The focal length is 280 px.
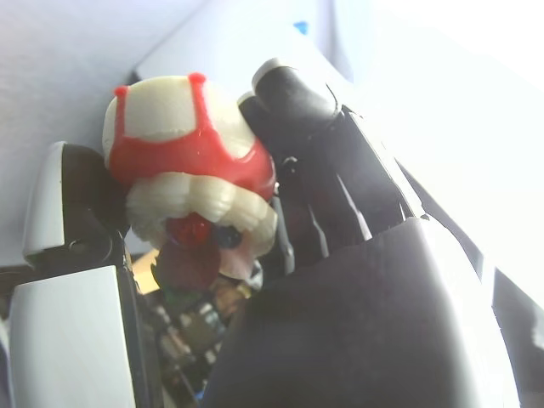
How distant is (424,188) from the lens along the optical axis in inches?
22.02

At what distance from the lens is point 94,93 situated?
0.277 metres

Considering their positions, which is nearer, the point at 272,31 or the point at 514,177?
the point at 272,31

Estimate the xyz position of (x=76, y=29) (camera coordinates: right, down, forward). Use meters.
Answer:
(-0.174, -0.153, 0.220)

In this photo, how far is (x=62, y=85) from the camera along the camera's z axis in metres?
0.250

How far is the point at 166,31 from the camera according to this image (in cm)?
27.2

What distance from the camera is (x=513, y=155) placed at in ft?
1.381

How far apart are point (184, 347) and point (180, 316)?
0.246 m

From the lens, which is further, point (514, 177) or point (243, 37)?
point (514, 177)

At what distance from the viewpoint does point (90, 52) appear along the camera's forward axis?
242 mm

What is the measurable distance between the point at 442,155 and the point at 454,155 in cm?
2.0

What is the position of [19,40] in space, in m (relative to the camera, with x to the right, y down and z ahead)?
(-0.204, -0.133, 0.201)

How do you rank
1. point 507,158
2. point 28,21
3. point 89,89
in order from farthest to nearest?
point 507,158, point 89,89, point 28,21

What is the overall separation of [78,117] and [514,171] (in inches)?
23.30

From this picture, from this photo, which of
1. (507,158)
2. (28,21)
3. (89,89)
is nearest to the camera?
(28,21)

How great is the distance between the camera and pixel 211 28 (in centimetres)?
26.9

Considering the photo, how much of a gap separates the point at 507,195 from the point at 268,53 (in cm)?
44.6

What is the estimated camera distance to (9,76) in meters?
0.215

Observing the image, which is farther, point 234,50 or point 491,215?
point 491,215

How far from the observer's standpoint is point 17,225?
0.348m

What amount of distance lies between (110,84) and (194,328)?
2280 millimetres

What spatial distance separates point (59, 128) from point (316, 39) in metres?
0.368

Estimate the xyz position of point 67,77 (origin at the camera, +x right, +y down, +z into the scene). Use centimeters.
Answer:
(-20.2, -12.6, 24.7)
